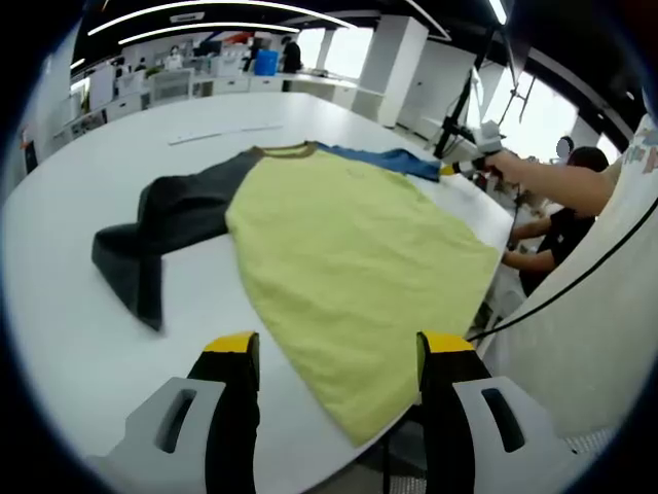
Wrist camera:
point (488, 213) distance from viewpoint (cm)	45.2
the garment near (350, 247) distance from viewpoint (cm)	24.5
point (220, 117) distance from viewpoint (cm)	48.9
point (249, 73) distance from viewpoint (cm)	188.3
